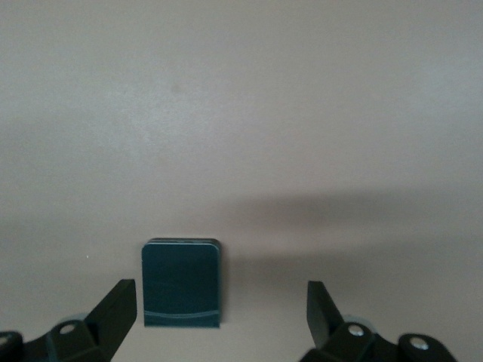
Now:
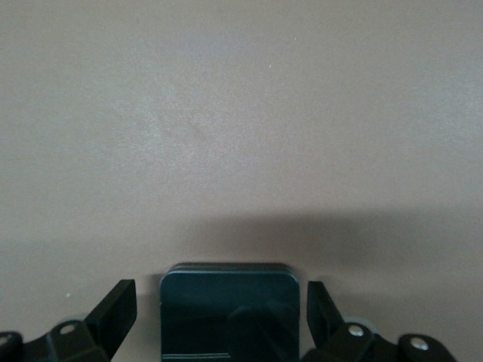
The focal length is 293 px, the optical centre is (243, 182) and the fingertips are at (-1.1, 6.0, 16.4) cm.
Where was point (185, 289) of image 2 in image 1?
[165, 257]
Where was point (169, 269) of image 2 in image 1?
[148, 241]
